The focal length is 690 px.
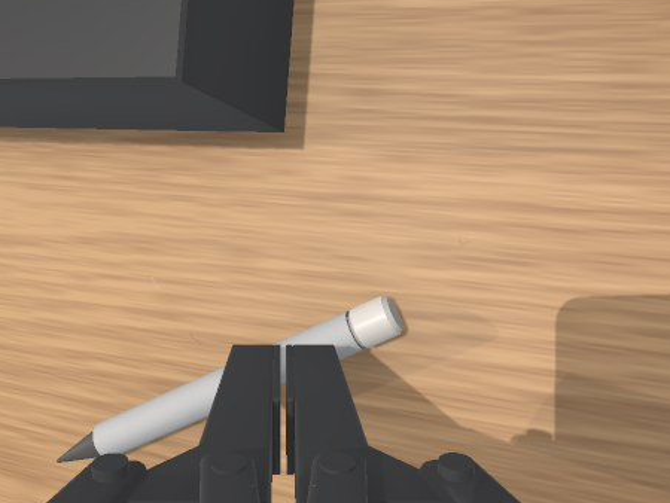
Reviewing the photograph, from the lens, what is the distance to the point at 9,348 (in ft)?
0.60

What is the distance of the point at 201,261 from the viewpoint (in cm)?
16.8

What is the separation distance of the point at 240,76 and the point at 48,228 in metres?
0.08

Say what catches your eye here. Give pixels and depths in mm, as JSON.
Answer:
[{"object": "pen", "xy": [200, 393], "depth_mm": 158}]

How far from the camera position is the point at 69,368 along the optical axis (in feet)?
0.58

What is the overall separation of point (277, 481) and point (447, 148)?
0.09 m

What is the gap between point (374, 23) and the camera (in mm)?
156

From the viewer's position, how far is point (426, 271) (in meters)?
0.15

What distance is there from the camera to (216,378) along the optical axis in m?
0.16

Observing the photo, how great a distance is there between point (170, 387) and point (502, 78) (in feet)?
0.35

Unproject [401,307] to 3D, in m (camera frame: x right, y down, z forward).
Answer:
(0.014, 0.012, 0.154)

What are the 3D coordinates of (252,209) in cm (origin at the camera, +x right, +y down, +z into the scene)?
(-2.0, -1.0, 16.4)

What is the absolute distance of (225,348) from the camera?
0.17 m

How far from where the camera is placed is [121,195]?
0.17 metres

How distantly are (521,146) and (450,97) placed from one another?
19mm
